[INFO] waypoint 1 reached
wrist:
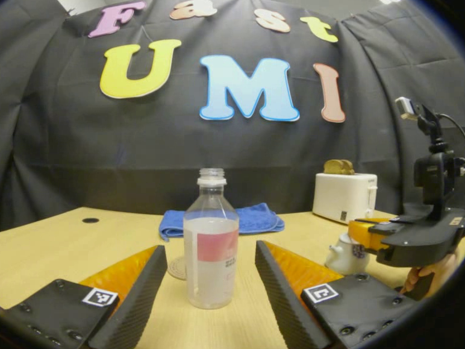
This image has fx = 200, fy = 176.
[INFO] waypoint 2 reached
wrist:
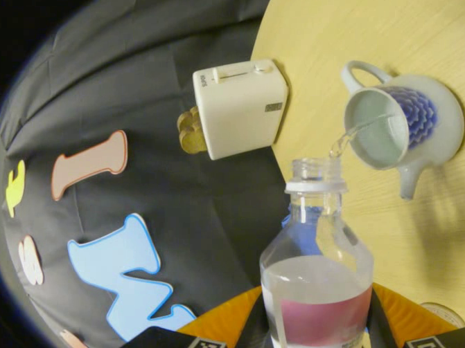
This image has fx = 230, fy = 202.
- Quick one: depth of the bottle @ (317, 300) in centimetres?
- Depth: 7.8 centimeters.
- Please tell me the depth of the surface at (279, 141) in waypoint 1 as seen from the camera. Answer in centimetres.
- I'd estimate 68.5 centimeters.
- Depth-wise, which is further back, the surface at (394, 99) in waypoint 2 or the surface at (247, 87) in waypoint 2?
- The surface at (247, 87) in waypoint 2 is further away.
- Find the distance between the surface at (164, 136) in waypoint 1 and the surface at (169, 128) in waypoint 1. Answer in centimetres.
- ~4.0 centimeters
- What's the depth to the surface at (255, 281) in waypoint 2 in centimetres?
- Estimated at 45.5 centimeters.
